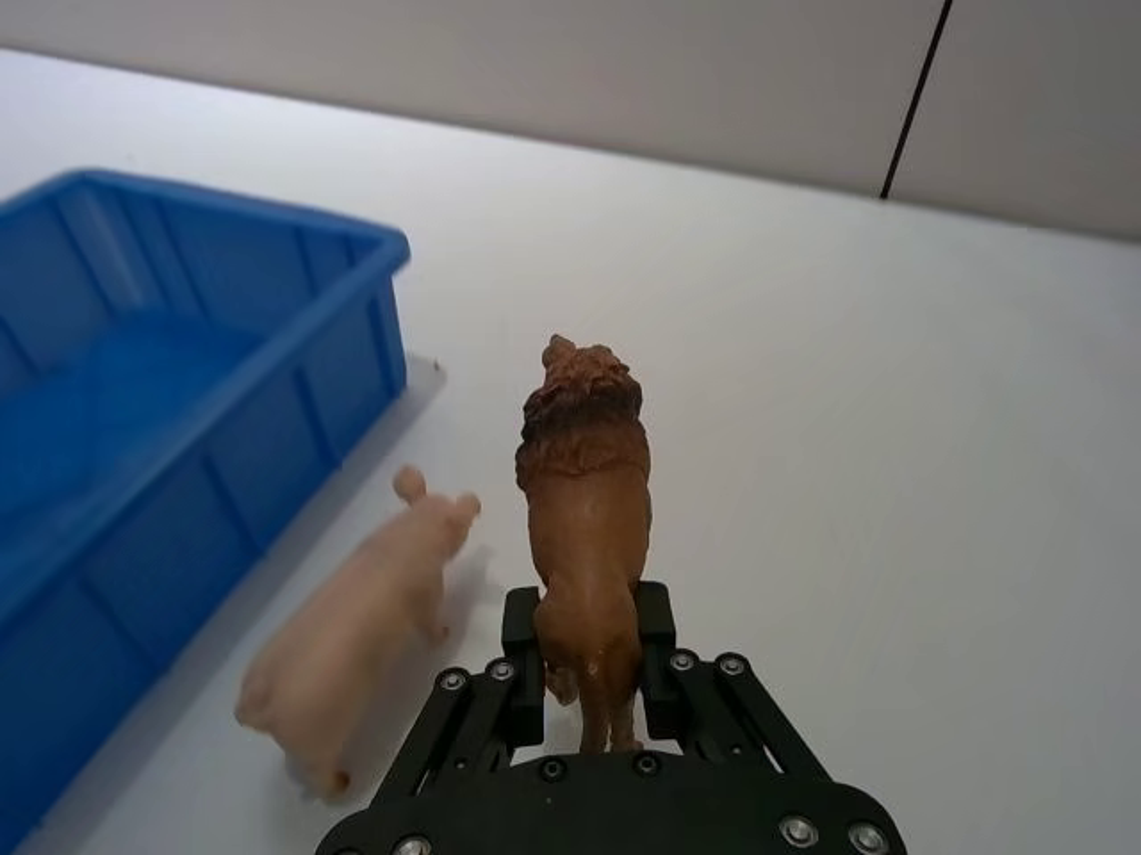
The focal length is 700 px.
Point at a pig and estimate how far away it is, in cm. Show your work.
Position in the image: (357, 633)
Edges: (283, 749), (448, 495)
Size in pixels = sqrt((448 - 283)^2 + (749 - 495)^2) = 303 px
Physical size ≈ 8.2 cm
Depth = focal length * physical size / size in pixels = 700 * 8.2 / 303 = 18.9 cm
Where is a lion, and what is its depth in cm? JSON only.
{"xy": [582, 483], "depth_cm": 16.1}
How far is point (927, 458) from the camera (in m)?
0.294
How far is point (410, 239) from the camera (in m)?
0.423
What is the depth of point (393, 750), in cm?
20.8
